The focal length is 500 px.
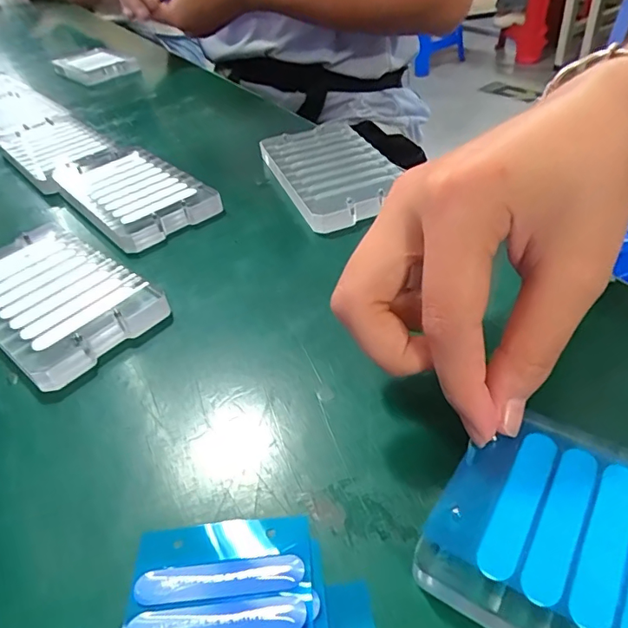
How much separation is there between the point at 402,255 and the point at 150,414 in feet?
0.398

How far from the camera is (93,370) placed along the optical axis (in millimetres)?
225

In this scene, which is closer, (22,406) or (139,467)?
(139,467)

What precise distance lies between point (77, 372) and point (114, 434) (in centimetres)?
4.2

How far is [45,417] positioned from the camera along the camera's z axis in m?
0.208

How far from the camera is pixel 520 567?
0.448ft

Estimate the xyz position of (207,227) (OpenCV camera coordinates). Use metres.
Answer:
(-0.066, -0.054, 0.310)

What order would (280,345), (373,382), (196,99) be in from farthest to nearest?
1. (196,99)
2. (280,345)
3. (373,382)

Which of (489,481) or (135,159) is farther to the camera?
(135,159)

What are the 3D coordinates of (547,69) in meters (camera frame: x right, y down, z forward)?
(0.975, -1.018, 2.071)

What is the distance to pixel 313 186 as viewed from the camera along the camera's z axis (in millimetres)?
310

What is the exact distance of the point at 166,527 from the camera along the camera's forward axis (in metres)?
0.166

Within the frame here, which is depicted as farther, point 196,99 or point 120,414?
point 196,99

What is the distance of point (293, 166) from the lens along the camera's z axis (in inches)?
13.09

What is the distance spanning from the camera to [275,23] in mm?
612

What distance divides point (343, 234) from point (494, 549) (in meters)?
0.188

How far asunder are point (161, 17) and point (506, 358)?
590 millimetres

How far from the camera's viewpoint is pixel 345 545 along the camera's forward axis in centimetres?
15.7

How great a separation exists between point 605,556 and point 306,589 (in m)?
0.084

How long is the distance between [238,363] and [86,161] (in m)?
0.244

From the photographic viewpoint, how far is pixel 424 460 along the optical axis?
0.175m

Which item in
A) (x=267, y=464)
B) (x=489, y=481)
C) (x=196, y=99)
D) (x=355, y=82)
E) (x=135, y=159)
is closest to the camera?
(x=489, y=481)

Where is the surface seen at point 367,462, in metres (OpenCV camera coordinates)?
(0.019, 0.053, 0.177)
